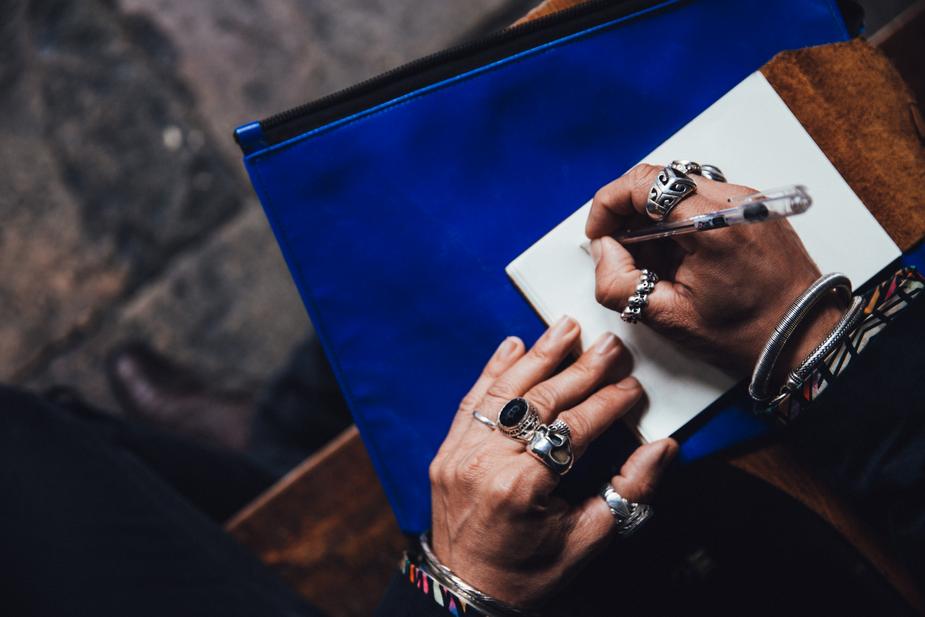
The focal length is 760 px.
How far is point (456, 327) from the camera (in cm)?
46.7
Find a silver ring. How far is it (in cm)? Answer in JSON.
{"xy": [699, 169], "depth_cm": 41.1}
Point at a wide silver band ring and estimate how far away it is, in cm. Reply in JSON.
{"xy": [639, 297], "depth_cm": 40.5}
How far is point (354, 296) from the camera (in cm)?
47.1
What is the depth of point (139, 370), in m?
0.860
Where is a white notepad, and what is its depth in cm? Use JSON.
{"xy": [743, 160], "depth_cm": 43.1}
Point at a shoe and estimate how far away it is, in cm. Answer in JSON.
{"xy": [178, 398], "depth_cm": 83.5}
